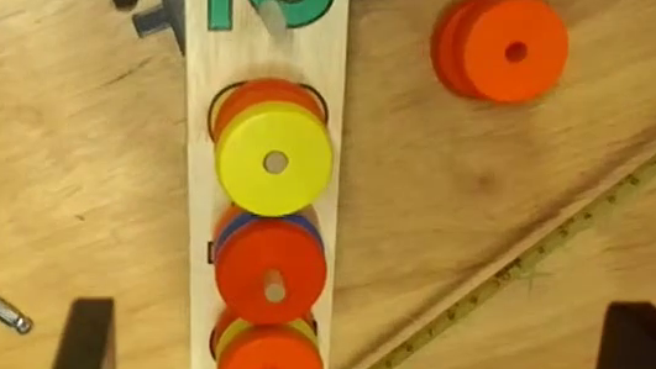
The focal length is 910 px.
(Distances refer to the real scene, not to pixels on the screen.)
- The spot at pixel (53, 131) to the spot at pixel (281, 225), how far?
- 9.6 cm
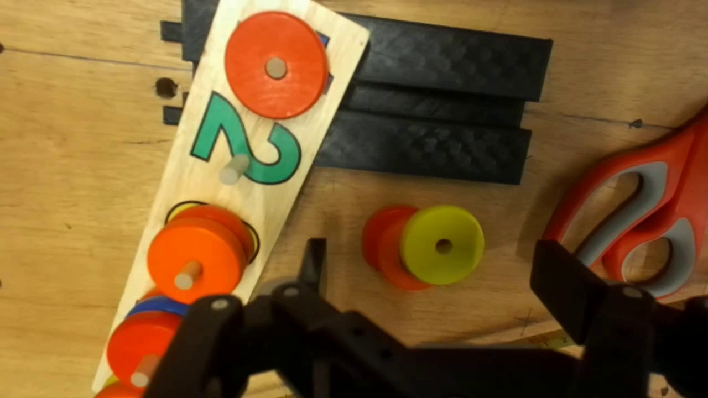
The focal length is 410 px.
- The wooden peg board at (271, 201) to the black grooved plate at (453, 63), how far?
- 9.6 cm
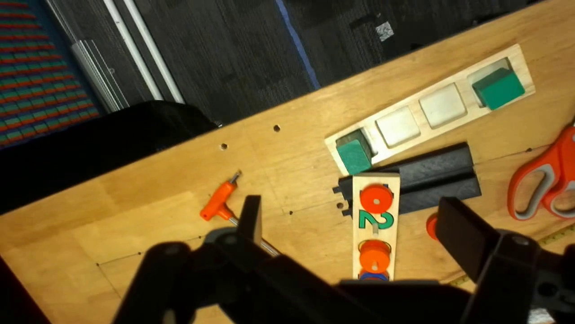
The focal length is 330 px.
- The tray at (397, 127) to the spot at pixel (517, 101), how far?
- 12.2 cm
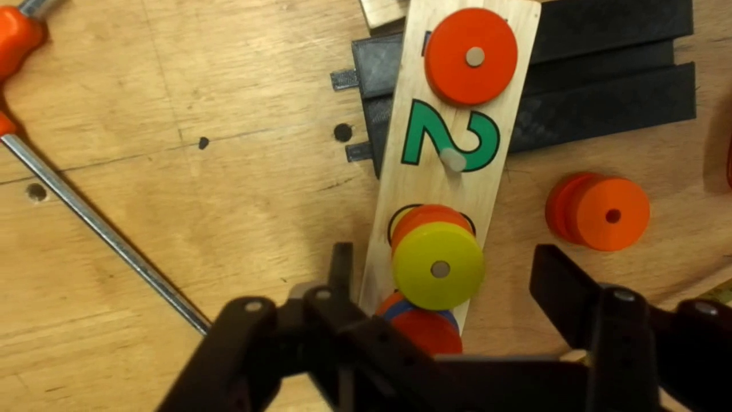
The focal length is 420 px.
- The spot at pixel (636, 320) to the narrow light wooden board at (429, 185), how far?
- 10.0 cm
